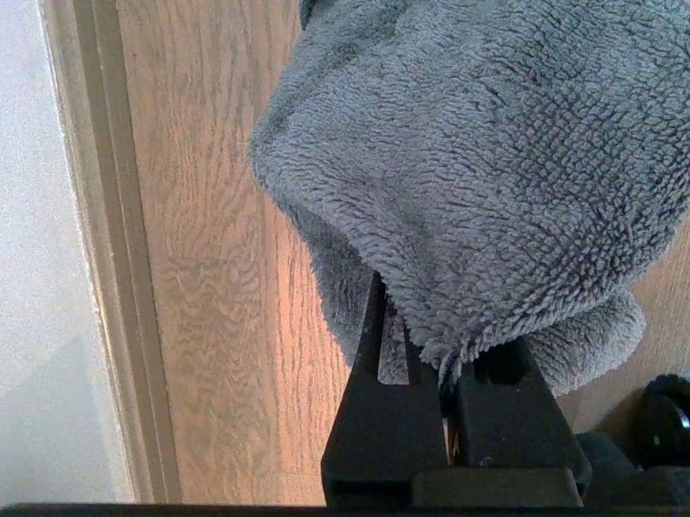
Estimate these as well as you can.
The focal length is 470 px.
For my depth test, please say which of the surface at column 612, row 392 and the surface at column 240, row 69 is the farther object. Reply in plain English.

I think the surface at column 612, row 392.

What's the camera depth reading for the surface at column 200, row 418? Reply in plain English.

About 62.5 centimetres from the camera.

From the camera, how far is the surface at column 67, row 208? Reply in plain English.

The camera is 43.2 centimetres from the surface at column 67, row 208.

